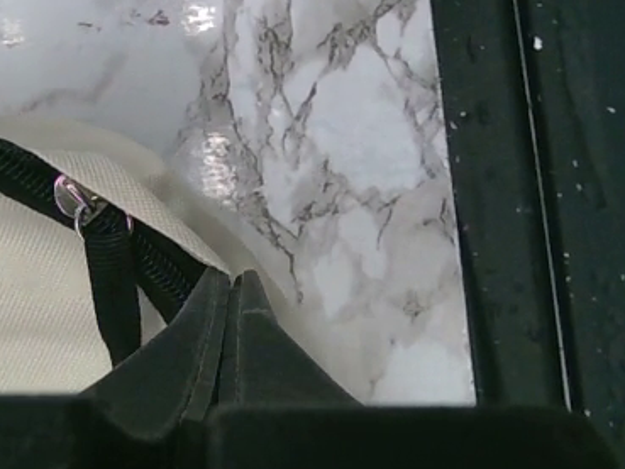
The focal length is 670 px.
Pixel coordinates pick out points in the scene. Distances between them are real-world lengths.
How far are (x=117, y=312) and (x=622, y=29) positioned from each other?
21.3 centimetres

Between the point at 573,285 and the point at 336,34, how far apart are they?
13.0cm

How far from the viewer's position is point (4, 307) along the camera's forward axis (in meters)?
0.23

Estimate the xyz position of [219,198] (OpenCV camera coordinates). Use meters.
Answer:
(-0.036, -0.014, 0.255)

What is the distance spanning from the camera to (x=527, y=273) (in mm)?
253

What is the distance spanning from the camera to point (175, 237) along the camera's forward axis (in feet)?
0.67

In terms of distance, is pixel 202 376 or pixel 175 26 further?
pixel 175 26

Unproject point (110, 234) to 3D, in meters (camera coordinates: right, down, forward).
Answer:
(-0.065, 0.000, 0.208)

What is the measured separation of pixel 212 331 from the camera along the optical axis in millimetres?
105

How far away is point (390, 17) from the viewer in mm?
259

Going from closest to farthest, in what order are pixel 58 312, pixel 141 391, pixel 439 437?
pixel 439 437, pixel 141 391, pixel 58 312

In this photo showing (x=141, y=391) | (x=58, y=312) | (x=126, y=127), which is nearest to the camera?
(x=141, y=391)

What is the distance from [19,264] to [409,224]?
0.14 metres

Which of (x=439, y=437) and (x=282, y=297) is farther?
(x=282, y=297)

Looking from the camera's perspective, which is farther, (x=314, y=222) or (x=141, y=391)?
(x=314, y=222)

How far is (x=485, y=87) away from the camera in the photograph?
0.847 feet

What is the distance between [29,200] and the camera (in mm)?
208

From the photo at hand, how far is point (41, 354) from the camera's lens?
0.790ft

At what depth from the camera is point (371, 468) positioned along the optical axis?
3.2 centimetres

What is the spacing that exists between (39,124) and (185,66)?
0.207 ft

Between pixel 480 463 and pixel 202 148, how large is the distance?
0.771 ft

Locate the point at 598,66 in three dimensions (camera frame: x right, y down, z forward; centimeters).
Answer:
(10.8, -6.3, 25.5)

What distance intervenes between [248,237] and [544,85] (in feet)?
0.42
